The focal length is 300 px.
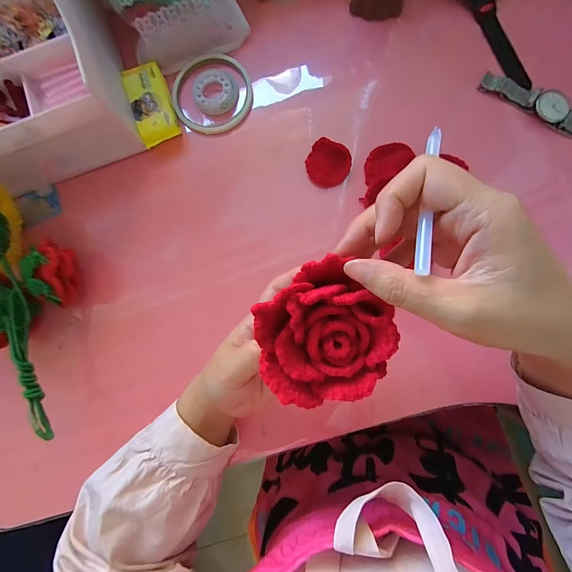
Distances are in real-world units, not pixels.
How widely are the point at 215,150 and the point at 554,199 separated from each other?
74.9 cm

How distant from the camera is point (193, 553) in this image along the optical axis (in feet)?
0.980

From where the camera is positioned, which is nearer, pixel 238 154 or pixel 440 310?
pixel 440 310

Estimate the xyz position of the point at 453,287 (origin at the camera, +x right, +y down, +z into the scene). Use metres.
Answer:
(0.081, 0.001, 0.145)

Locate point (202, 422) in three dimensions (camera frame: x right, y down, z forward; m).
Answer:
(-0.072, 0.117, 0.261)

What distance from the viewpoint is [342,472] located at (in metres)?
0.387

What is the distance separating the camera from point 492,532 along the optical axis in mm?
317

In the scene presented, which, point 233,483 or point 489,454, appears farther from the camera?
point 233,483

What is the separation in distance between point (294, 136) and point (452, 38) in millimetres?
401

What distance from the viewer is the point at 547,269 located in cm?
13.6

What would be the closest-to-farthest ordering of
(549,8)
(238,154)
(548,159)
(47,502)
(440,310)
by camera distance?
(440,310)
(47,502)
(549,8)
(548,159)
(238,154)

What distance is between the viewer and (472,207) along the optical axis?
138 millimetres

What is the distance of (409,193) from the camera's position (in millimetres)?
151

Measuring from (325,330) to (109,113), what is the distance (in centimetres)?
27.9

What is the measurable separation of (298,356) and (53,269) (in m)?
0.256

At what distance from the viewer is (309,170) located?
321 mm

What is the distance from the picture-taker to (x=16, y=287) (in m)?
0.300

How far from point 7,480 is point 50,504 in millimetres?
55

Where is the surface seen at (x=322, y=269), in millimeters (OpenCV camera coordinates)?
(22, -10, 177)

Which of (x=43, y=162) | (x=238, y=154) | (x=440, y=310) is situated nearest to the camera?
(x=440, y=310)

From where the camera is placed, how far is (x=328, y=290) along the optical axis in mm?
173

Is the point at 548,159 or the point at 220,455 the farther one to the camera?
the point at 548,159

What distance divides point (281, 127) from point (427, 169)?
77.3 cm
